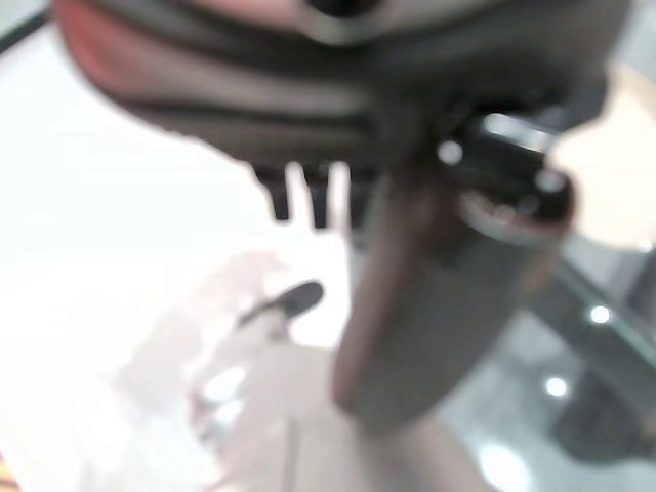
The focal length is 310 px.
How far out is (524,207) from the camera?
0.177ft

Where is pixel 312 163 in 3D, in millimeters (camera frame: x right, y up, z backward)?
(-8, 23, -75)

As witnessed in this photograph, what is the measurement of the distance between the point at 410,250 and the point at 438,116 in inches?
0.97

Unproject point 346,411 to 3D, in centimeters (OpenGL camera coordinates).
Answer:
(0.1, -5.4, -11.1)

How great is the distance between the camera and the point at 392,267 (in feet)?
0.22

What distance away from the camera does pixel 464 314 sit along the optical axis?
0.06 meters

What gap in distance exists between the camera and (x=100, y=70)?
0.04m

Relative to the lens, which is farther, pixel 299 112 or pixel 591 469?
pixel 591 469

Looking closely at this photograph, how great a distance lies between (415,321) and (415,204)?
1.00 inches

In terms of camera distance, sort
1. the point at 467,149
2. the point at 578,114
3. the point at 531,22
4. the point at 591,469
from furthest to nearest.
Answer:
1. the point at 591,469
2. the point at 578,114
3. the point at 467,149
4. the point at 531,22

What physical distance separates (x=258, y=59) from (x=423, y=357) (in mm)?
68

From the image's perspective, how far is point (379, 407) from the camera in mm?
94

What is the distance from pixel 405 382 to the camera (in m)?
0.09

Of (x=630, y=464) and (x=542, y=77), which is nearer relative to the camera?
(x=542, y=77)

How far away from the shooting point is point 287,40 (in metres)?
0.04

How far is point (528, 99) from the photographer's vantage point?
48mm

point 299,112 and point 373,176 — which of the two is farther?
point 373,176

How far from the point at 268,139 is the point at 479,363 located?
0.07 meters

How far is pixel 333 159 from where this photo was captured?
0.07m

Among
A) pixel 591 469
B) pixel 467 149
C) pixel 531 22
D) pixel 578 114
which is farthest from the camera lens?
pixel 591 469

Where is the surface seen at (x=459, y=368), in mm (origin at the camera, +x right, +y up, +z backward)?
(28, -27, -76)

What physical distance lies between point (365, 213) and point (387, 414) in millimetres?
81
